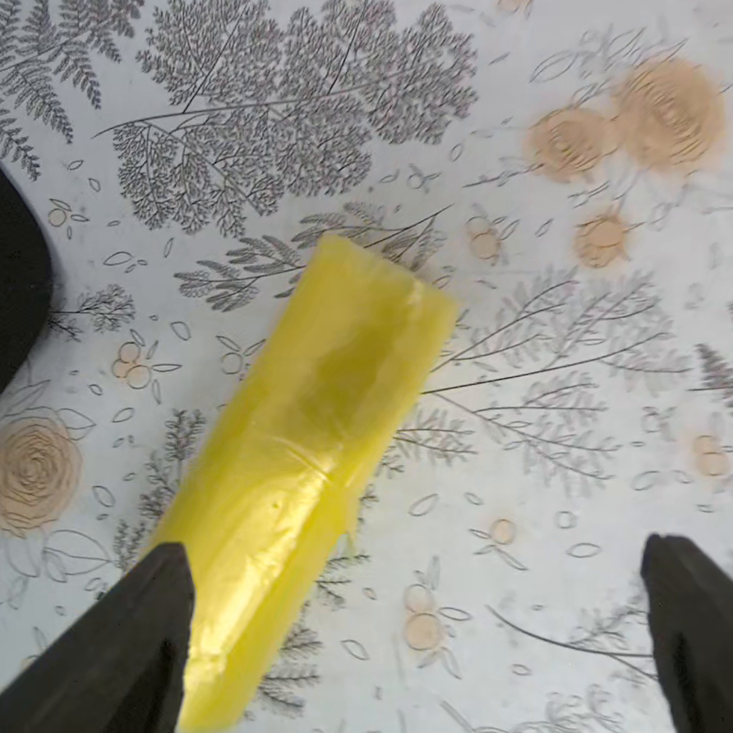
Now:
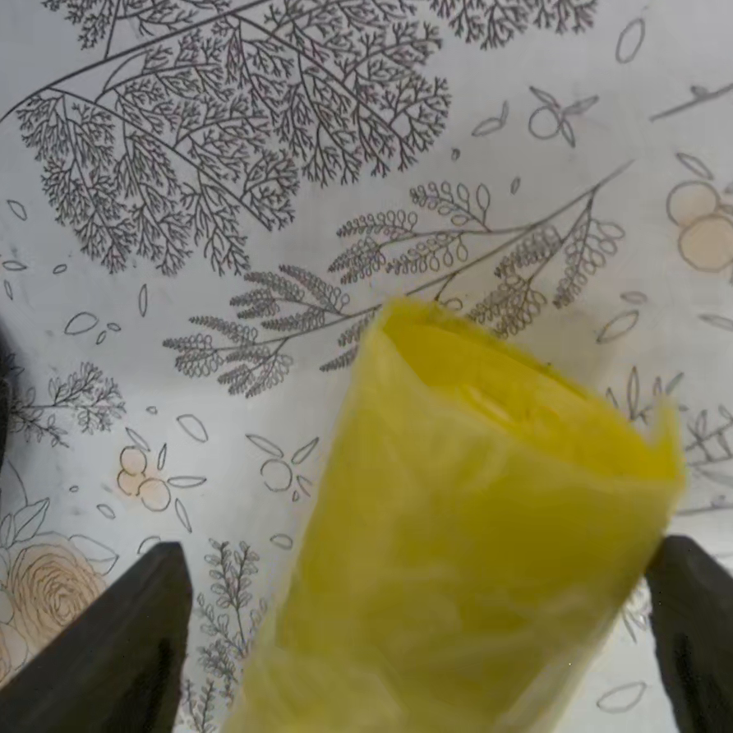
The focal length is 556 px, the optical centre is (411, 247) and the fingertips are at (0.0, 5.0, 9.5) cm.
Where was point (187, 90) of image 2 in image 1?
[229, 136]
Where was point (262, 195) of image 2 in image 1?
[261, 196]
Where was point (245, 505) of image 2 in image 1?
[204, 384]
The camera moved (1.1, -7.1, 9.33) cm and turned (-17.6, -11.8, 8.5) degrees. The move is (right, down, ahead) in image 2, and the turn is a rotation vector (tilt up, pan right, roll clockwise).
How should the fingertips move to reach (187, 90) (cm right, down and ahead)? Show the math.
Match in image 1: (229, 136)
Lens distortion: small
Without the rotation = (229, 136) rotated by (17.6, 11.8, -8.5) degrees = (309, -26)
Shift in x = 309 − 187 = 122 px
Pixels from centre = 309 − 411 = -102 px
Depth = (focal length × move right − pixels from centre × move ahead) / shift = (556 × 1.1 − (-102) × 9.33) / 122 = (611.6 − (-951.66)) / 122 = 1563.26 / 122 = 12.8 cm
Right of the camera ≈ -5.2 cm
Down from the camera ≈ -3.4 cm
Offset = (right, down, depth) − fingertips = (-5.2, -3.4, 12.8) − (0.0, 5.0, 9.5) = (-5.2, -8.4, 3.3) cm
Between the fingers? no
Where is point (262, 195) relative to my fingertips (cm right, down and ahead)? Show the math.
Match in image 1: (261, 196)
Lens distortion: small
Without the rotation = (261, 196) rotated by (17.6, 11.8, -8.5) degrees = (354, 34)
Shift in y = 34 − 195 = -161 px
Pixels from centre = 34 − 247 = -213 px
Depth = (focal length × move down − pixels from centre × move ahead) / shift = (556 × (-7.1) − (-213) × 9.33) / (-161) = (-3947.6 − (-1987.29)) / (-161) = -1960.31 / (-161) = 12.2 cm
Right of the camera = (x − centre x) × depth / focal length = (262 − 411) × 12.2 / 556 = -3.3 cm
Down from the camera = (y − centre y) × depth / focal length = (195 − 247) × 12.2 / 556 = -1.1 cm
Offset = (right, down, depth) − fingertips = (-3.3, -1.1, 12.2) − (0.0, 5.0, 9.5) = (-3.3, -6.1, 2.7) cm
Between the fingers? no
